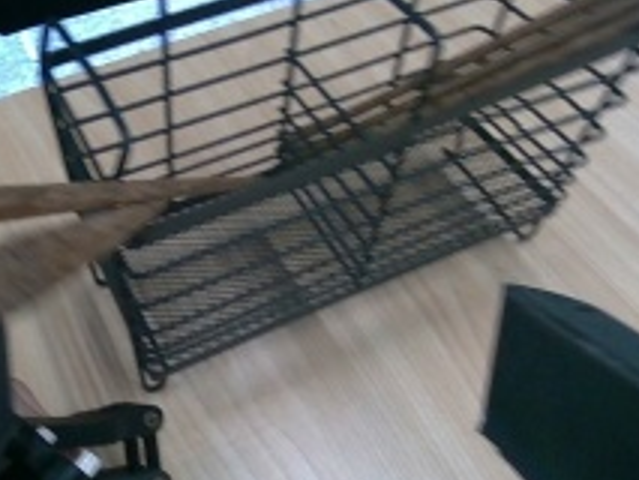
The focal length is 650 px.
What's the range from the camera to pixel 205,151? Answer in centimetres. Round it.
From the lens, pixel 205,151 is about 36 centimetres away.

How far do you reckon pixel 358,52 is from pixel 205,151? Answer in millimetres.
The Euclidean distance from pixel 358,52 to pixel 205,151 measures 134 millimetres.

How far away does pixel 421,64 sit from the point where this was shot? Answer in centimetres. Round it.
The distance between the lens and pixel 421,64 is 44 centimetres.

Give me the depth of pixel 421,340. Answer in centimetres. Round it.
The estimated depth of pixel 421,340 from the camera is 31 centimetres.

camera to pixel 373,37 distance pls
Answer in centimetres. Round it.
Relative to the camera, pixel 373,37 sits at a depth of 45 centimetres.

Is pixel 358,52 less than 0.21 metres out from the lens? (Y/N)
N

